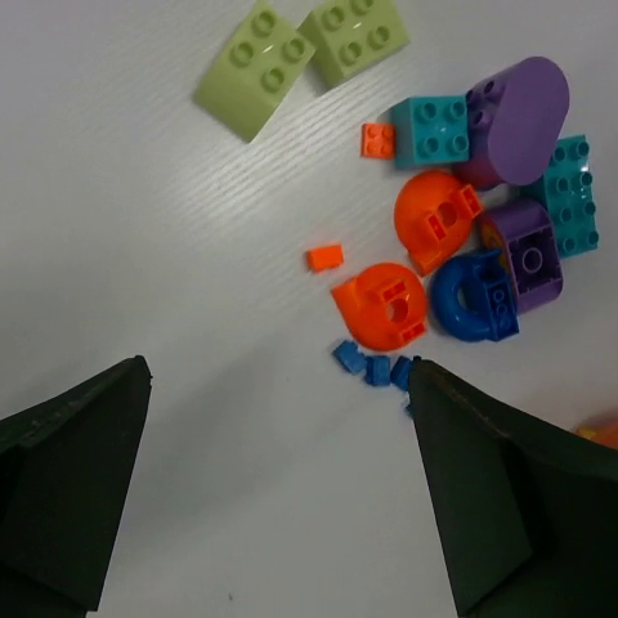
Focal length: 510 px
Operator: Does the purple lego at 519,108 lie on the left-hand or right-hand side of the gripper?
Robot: right
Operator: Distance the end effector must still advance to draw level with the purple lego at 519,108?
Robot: 5.8 inches
